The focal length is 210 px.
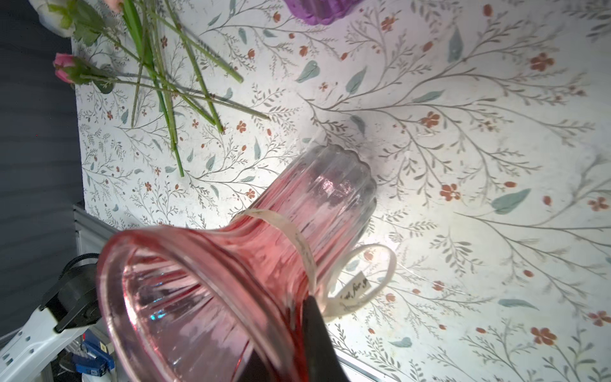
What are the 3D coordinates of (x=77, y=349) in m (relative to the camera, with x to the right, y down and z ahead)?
(-0.634, 0.448, 0.626)

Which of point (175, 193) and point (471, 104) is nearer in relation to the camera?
point (471, 104)

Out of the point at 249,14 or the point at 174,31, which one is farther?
the point at 174,31

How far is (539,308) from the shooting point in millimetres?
216

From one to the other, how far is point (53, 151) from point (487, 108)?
828 millimetres

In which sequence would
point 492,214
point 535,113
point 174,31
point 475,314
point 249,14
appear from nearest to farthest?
1. point 535,113
2. point 492,214
3. point 475,314
4. point 249,14
5. point 174,31

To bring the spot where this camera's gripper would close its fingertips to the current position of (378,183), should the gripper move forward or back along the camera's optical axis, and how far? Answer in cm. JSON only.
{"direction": "forward", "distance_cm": 16.3}

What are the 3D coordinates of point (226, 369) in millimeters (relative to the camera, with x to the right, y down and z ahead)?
(-33, 85, 105)

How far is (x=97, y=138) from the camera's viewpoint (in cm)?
47.5

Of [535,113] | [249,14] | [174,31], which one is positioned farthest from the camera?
[174,31]

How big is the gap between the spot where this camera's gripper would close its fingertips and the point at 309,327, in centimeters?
2.3

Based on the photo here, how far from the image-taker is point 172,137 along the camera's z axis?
14.71 inches

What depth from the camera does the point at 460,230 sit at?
23.2cm

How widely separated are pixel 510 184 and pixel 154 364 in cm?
30.9

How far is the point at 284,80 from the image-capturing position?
0.283 meters

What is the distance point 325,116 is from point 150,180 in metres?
0.366

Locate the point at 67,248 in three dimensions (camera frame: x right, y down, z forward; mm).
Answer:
(-624, 162, 589)

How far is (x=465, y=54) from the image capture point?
0.207 meters

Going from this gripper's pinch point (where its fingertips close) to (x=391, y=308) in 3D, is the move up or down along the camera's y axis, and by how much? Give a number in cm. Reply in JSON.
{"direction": "down", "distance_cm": 9.8}

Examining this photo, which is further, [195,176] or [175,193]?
[175,193]

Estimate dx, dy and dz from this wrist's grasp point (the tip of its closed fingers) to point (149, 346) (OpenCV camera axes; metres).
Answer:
(-0.068, 0.021, 0.007)

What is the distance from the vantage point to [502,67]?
0.198 meters

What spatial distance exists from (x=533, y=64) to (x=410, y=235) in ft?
0.604

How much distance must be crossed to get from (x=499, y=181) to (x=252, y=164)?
0.292 metres

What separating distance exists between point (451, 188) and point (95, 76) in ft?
2.031

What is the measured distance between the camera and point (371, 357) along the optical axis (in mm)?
299

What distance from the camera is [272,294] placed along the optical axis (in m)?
0.075
